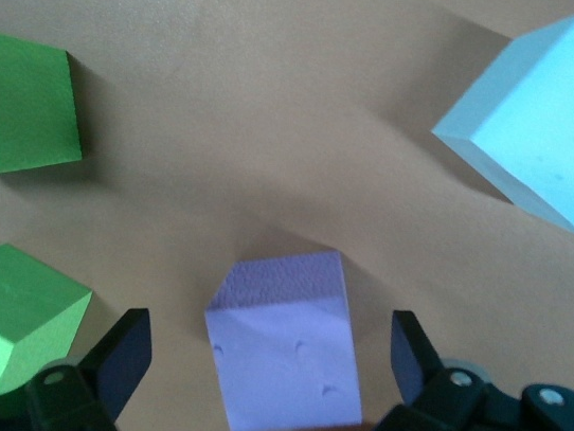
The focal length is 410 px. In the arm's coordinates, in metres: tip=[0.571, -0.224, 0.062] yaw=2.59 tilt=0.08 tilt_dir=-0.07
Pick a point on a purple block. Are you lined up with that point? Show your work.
Purple block: pixel (286, 341)
Where the gripper would land: (273, 328)
Error right in the picture ≈ 0.006 m
Error up in the picture ≈ -0.006 m
Picture right, in the arm's axes = (cos(yaw), sin(yaw)) = (cos(2.59), sin(2.59)) = (-0.852, 0.524)
Picture up, in the arm's axes = (-sin(yaw), cos(yaw)) = (-0.524, -0.852)
Move = error right · picture right + error up · picture up = 0.006 · (-0.852, 0.524) + (-0.006) · (-0.524, -0.852) = (-0.002, 0.008) m
Target = tip + move = (0.571, -0.224) + (-0.002, 0.008) = (0.569, -0.216) m
Distance to move = √((-0.002)² + 0.008²) = 0.008 m
Lined up (within 0.02 m)? 0.008 < 0.02, so yes
